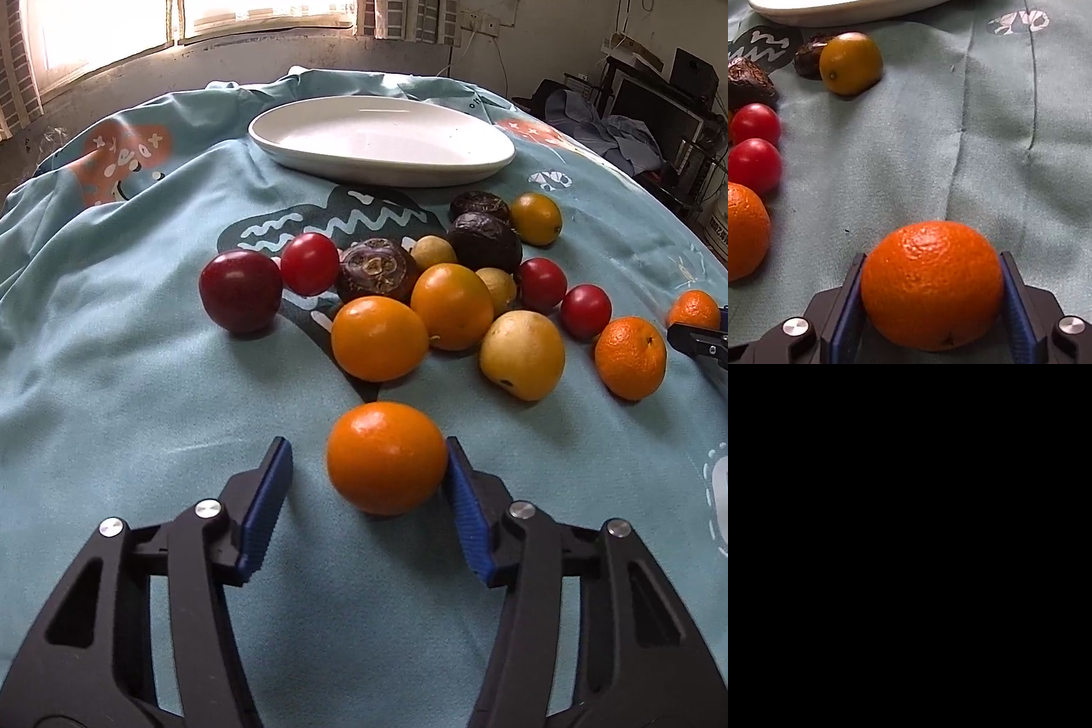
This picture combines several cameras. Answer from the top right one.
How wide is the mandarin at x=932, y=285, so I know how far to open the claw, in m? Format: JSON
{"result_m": 0.042}
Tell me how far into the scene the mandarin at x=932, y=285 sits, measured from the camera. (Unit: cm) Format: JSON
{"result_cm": 8.7}
